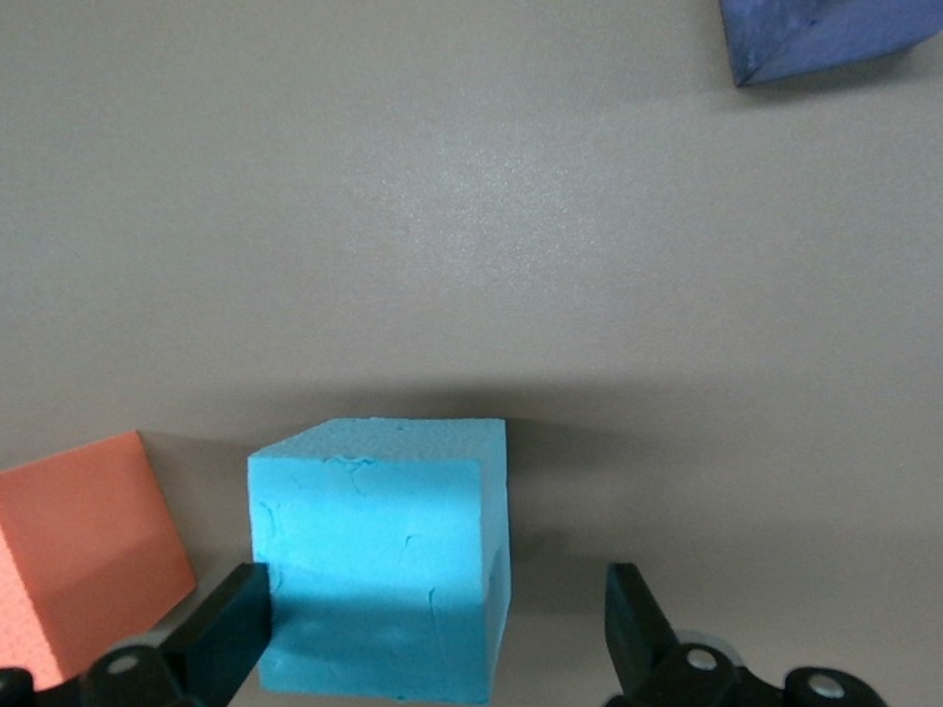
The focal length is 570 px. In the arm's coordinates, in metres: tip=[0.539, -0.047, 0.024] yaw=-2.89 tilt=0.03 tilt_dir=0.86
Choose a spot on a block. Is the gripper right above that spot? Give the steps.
Block: at (379, 554)
Spot straight below the gripper: (440, 575)
Gap right in the image ≈ -0.010 m
Gap up in the image ≈ 0.021 m
Image right, in the arm's axes = (cos(yaw), sin(yaw)) = (cos(-2.89), sin(-2.89)) = (-0.969, -0.249)
Image up, in the arm's axes = (-sin(yaw), cos(yaw)) = (0.249, -0.969)
Move = gap right * image right + gap up * image up = -0.010 * (-0.969, -0.249) + 0.021 * (0.249, -0.969) = (0.015, -0.018) m
New position = tip + move = (0.539, -0.047) + (0.015, -0.018) = (0.554, -0.065) m
Distance to move = sqrt(0.015^2 + (-0.018)^2) = 0.023 m
Lined up (within 0.02 m)? 0.023 >= 0.02, so no
